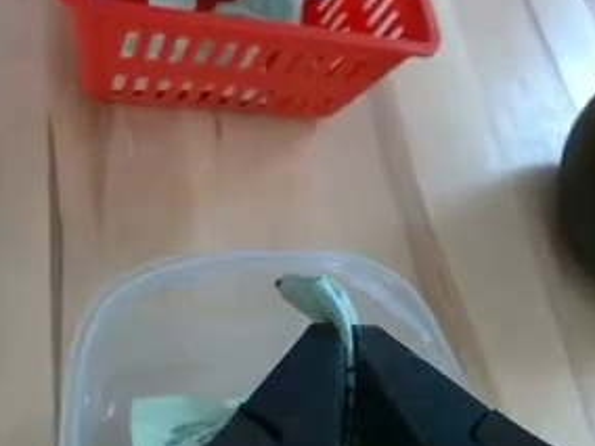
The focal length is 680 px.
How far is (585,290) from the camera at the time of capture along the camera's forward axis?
0.26 meters

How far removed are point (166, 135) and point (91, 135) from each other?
0.080 feet

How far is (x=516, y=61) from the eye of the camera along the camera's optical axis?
12.35 inches

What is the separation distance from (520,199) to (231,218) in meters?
0.12

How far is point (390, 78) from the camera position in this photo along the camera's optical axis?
280 mm

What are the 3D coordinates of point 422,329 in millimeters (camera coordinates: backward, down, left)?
(-228, 36, -41)

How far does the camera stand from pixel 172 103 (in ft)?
0.75

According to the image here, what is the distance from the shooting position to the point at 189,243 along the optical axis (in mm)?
213

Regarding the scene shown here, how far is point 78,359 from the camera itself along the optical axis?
185 millimetres

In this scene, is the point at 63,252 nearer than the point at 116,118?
Yes

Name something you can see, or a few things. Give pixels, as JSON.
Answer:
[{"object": "clear plastic tub", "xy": [107, 348]}]

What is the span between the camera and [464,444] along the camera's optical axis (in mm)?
67

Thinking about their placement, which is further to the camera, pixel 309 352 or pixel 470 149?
pixel 470 149

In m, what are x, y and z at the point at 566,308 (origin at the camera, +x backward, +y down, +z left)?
(-0.256, 0.032, -0.101)

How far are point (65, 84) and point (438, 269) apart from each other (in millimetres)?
141

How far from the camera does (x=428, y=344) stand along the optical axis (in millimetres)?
227

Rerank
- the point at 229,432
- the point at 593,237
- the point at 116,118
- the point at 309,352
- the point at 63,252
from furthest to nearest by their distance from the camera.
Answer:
1. the point at 593,237
2. the point at 116,118
3. the point at 63,252
4. the point at 309,352
5. the point at 229,432

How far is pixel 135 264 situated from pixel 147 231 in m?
0.01
